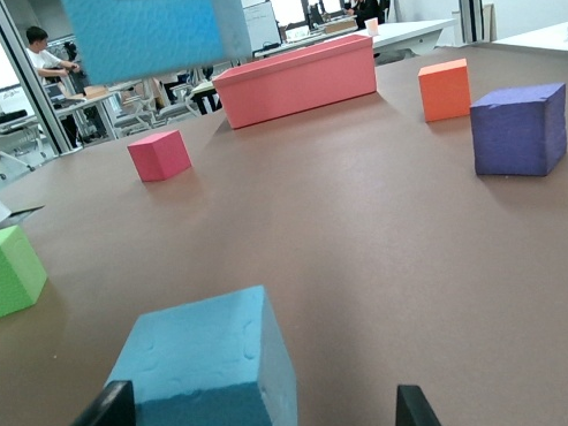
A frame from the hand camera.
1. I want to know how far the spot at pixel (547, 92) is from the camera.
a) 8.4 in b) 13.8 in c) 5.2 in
b) 13.8 in
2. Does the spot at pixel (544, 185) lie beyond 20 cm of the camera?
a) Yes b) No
a) Yes
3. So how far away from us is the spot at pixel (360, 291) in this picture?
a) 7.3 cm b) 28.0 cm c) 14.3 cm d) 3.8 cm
b) 28.0 cm
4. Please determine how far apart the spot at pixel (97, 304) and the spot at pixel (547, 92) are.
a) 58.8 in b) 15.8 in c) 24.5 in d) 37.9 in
b) 15.8 in
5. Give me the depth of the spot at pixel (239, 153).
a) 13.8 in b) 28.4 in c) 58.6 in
b) 28.4 in
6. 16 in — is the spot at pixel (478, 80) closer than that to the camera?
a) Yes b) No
b) No
